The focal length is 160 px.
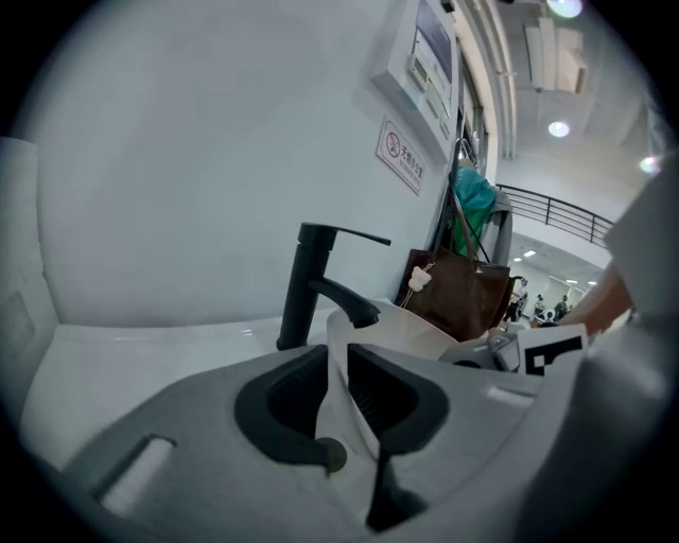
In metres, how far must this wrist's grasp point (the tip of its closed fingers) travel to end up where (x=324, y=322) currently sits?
0.213

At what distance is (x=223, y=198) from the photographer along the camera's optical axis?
0.175 m

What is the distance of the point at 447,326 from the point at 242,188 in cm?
58.5

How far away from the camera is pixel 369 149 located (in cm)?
29.8

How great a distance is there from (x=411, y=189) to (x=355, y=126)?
0.869ft

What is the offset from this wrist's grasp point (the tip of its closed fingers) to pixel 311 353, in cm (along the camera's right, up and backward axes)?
(-2.5, 0.1, 1.9)

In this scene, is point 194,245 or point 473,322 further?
point 473,322

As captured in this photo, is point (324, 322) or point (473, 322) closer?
point (324, 322)

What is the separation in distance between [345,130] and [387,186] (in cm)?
17.4

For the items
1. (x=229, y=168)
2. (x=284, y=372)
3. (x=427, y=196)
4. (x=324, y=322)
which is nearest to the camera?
(x=284, y=372)

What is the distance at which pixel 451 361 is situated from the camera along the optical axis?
0.157 metres

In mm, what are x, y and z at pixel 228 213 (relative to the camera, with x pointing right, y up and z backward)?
(-149, 74, -186)

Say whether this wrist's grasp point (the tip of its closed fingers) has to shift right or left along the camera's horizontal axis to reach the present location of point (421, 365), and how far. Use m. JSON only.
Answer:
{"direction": "right", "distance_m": 0.036}

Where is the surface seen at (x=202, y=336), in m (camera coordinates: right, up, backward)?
(-0.184, -0.092, -0.168)

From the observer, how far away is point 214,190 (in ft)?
0.538

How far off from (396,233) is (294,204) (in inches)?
12.76

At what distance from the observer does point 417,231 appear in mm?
540

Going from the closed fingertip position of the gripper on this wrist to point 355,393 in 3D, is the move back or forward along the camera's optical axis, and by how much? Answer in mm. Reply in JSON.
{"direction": "back", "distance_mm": 21}

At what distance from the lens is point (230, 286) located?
21.9 cm

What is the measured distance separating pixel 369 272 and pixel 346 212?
0.185 m

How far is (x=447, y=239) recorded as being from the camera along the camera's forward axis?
538 millimetres

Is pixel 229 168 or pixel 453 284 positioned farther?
pixel 453 284

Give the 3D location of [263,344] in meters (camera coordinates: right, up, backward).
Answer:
(-0.108, -0.109, -0.205)

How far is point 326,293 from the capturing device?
160mm

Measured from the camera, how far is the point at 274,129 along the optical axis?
17.9 cm

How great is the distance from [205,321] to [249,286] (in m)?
0.093

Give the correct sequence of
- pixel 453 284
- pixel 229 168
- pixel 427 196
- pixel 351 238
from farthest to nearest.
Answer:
pixel 427 196, pixel 453 284, pixel 351 238, pixel 229 168
